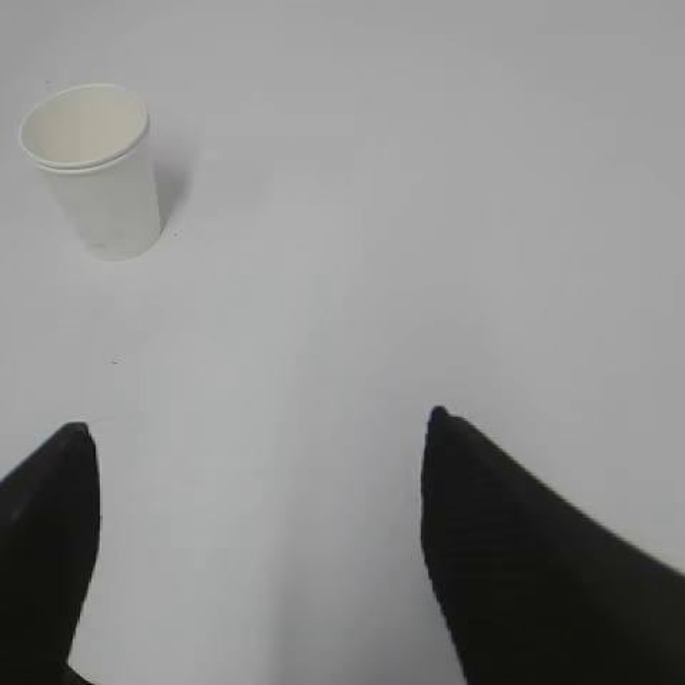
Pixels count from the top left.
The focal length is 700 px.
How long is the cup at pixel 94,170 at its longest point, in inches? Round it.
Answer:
about 4 in
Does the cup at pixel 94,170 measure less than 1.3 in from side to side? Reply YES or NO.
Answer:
NO
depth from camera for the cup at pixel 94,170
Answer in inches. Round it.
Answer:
about 15 in
